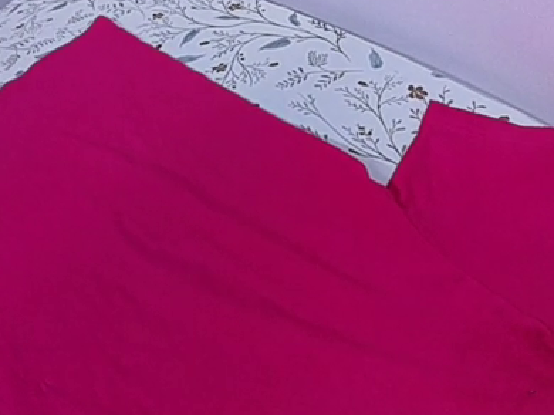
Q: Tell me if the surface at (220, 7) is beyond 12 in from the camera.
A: Yes
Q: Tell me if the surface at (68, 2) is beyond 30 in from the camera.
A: No
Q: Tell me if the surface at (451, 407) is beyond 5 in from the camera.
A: Yes
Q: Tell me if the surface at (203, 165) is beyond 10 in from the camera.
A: Yes
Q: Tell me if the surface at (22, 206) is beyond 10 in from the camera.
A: Yes
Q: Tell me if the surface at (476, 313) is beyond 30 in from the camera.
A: No
